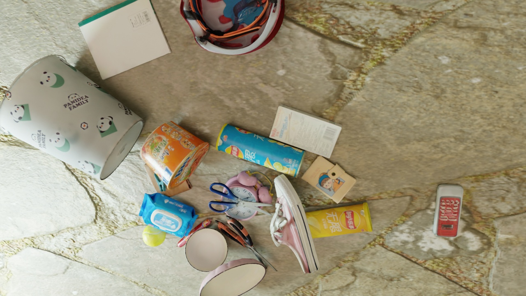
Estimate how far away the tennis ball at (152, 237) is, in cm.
108.4
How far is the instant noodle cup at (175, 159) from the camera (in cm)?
94.1
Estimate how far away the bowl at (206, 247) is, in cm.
104.8
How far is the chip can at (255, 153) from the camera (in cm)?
92.1
